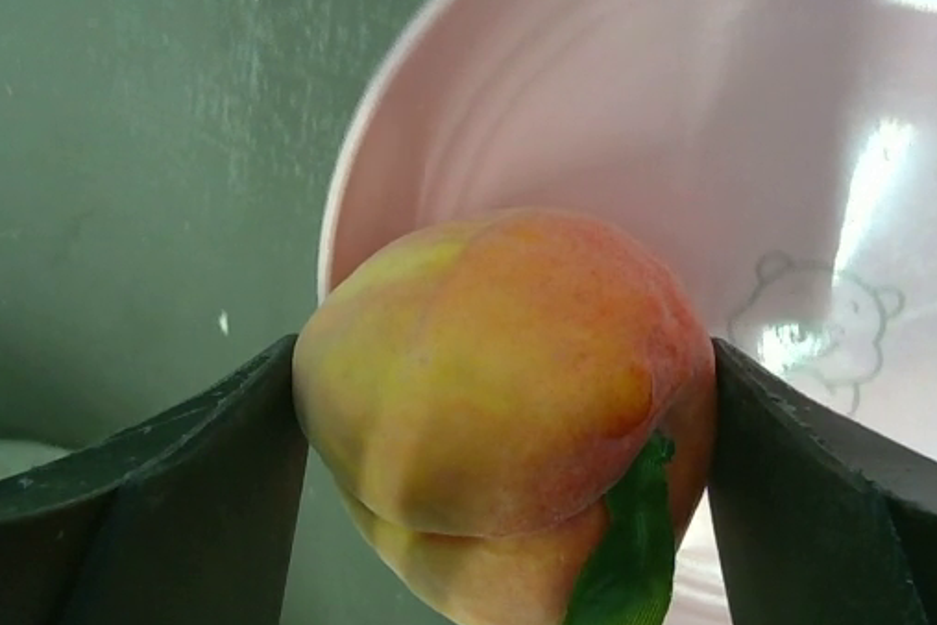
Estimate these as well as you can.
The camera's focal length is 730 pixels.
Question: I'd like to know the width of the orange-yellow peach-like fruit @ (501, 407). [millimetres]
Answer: 66 millimetres wide.

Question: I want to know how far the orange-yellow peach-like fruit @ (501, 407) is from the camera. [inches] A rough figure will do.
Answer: I'd estimate 4 inches.

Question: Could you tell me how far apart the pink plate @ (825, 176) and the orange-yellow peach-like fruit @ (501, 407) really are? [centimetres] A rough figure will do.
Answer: Around 8 centimetres.

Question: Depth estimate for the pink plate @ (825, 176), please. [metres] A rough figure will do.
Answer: The depth is 0.14 metres.

